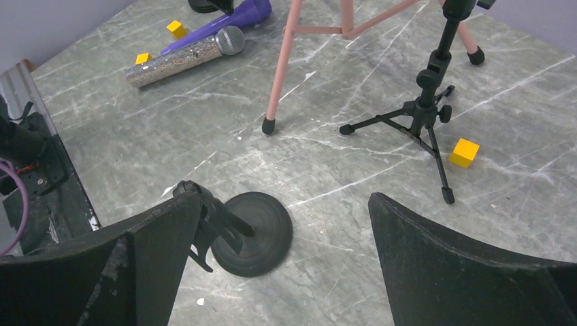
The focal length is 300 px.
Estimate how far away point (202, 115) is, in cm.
51.8
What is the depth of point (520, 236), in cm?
34.8
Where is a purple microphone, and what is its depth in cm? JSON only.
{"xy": [251, 13], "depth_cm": 55.9}
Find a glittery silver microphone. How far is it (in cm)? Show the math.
Pixel: (225, 43)
Opposite edges: (129, 83), (244, 35)
Size in the image = sqrt((244 - 129)^2 + (83 - 35)^2) = 125 px
Actual size ≈ 23.6 cm
Depth = focal length * actual size / size in the image = 300 * 23.6 / 125 = 56.6 cm
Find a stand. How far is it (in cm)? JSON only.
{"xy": [347, 30], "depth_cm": 47.0}
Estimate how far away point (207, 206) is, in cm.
23.7
